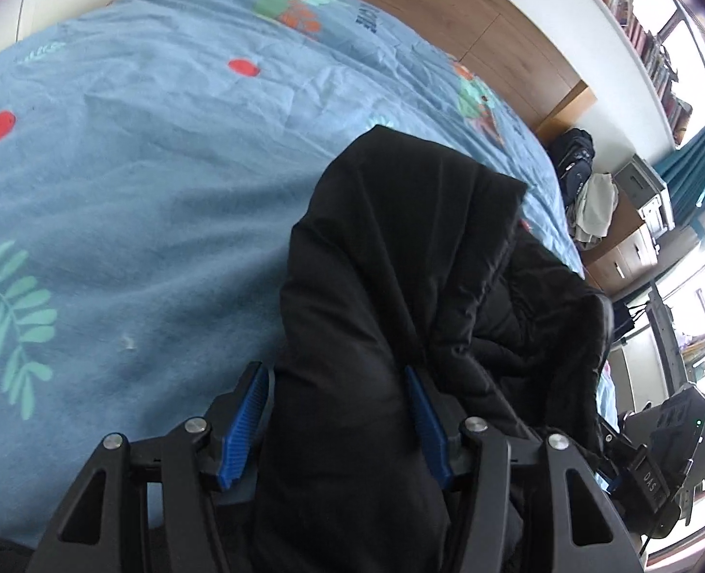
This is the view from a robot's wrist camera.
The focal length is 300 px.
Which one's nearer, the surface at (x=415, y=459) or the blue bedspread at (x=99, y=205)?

The surface at (x=415, y=459).

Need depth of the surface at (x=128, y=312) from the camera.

About 4.3 inches.

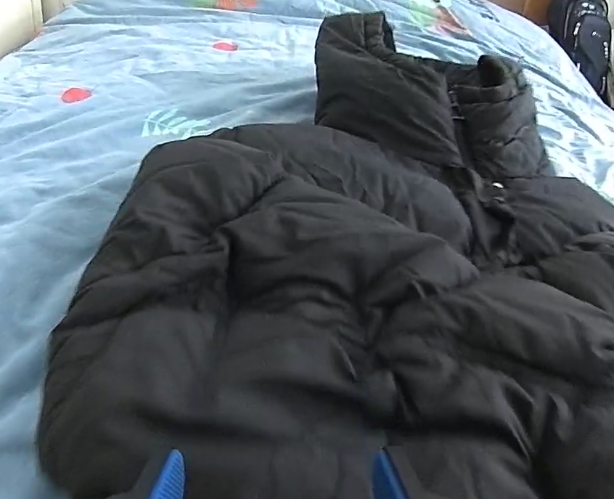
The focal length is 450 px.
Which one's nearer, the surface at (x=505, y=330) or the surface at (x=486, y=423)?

The surface at (x=486, y=423).

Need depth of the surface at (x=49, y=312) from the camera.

About 10.2 inches.

